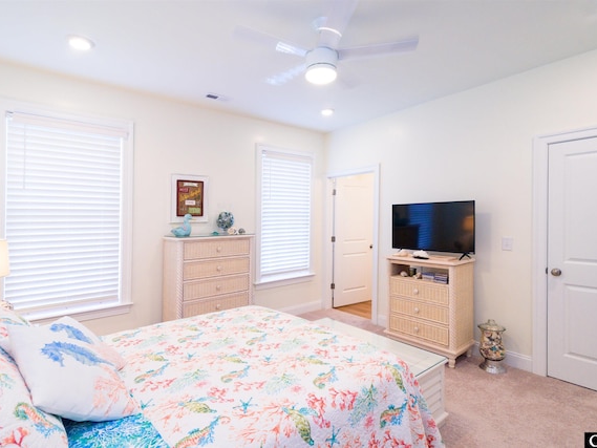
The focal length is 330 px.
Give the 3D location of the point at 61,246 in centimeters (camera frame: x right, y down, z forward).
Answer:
(-217, 20, 308)

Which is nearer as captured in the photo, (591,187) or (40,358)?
(40,358)

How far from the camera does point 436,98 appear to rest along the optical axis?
3.60 metres

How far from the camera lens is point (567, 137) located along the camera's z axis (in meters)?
2.74

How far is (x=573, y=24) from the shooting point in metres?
2.24

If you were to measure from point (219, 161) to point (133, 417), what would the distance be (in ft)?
10.6

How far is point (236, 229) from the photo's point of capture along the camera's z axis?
4147 millimetres

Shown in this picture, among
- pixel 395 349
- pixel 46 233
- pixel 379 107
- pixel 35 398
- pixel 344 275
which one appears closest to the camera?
pixel 35 398

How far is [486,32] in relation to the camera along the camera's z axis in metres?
2.32

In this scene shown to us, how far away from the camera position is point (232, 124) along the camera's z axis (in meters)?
4.14

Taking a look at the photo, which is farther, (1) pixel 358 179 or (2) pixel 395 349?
(1) pixel 358 179

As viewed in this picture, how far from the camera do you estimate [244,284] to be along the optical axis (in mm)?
3839

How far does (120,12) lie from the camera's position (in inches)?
83.3

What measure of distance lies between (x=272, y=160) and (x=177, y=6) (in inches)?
99.6

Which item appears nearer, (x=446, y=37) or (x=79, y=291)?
(x=446, y=37)

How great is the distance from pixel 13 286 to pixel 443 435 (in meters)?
3.52

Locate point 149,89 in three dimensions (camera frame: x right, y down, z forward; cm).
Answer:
(-149, -135, 336)

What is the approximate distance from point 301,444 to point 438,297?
7.97 feet

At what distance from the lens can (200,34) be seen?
2355 mm

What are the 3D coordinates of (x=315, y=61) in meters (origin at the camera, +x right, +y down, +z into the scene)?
(0.11, -1.02, 2.10)

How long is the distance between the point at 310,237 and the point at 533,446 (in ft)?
11.1

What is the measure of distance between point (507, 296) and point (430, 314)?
28.2 inches

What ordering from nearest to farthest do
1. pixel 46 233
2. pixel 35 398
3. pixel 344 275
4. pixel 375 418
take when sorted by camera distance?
pixel 35 398 → pixel 375 418 → pixel 46 233 → pixel 344 275
